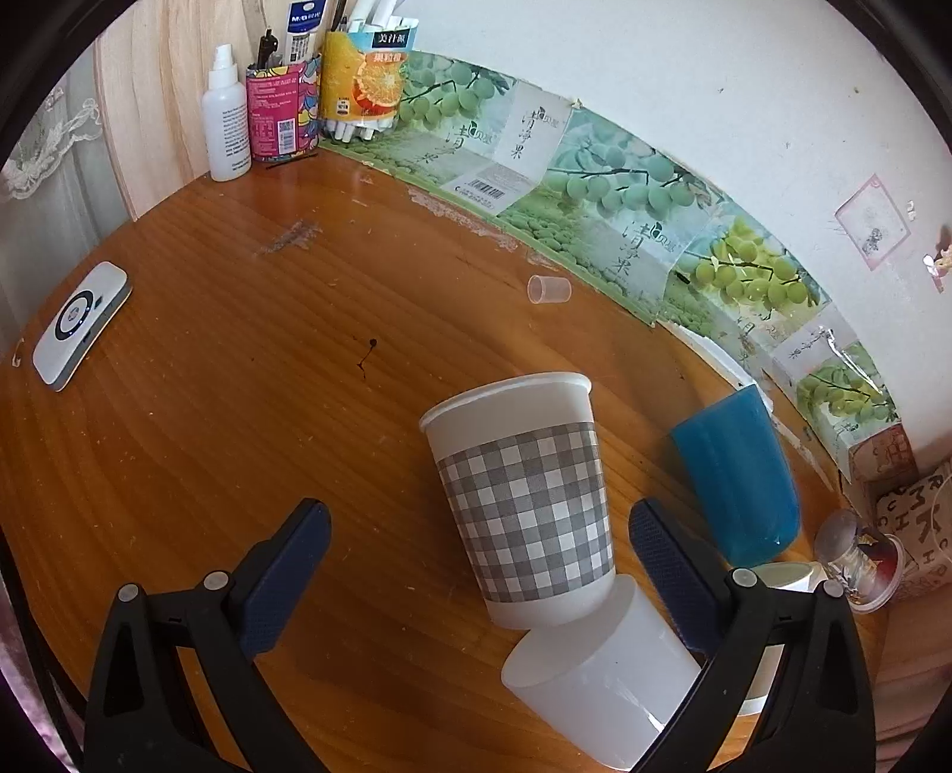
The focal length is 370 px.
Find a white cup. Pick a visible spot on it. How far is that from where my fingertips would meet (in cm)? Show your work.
Where the fingertips would meet: at (476, 493), depth ≈ 13.1 cm
White cup: at (513, 446), depth ≈ 11.4 cm
Ahead = object depth - fingertip depth = 11.4 - 13.1 = -1.7 cm
Right of the fingertips ≈ 1.2 cm
Down from the fingertips ≈ -1.9 cm
Straight-line distance = √(ahead² + right² + down²) = √((-1.7)² + 1.2² + (-1.9)²) = 2.8 cm
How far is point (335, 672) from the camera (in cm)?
11.3
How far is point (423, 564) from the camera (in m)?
0.15
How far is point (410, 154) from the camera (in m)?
0.29
